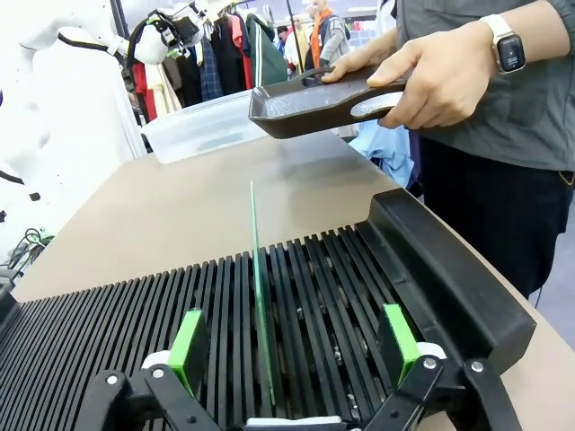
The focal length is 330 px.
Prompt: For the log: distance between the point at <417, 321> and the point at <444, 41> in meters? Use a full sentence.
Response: From the point at <417, 321> to the point at <444, 41> it is 0.248 m.

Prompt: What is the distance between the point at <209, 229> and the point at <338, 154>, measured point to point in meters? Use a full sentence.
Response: The segment joining the point at <209, 229> and the point at <338, 154> has a length of 0.258 m.

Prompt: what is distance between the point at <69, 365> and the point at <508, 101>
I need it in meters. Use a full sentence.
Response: Between the point at <69, 365> and the point at <508, 101>, the distance is 0.533 m.

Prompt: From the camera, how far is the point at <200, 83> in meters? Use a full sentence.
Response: Seen from the camera, the point at <200, 83> lies at a depth of 1.773 m.

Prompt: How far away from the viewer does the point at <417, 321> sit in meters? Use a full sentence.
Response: The estimated depth of the point at <417, 321> from the camera is 0.182 m.

